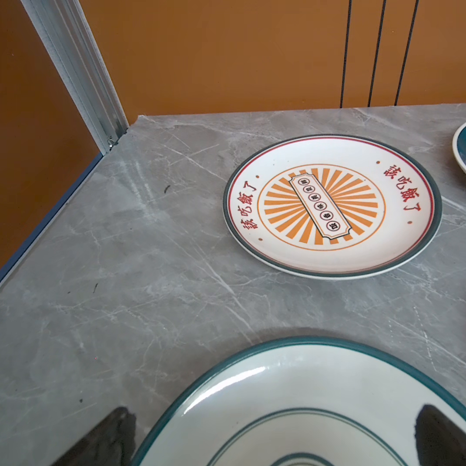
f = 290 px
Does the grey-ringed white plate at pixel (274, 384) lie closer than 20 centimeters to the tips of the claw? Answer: Yep
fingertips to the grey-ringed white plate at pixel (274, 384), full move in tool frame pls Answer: Right: 0.1 centimeters, down: 4.3 centimeters, forward: 5.3 centimeters
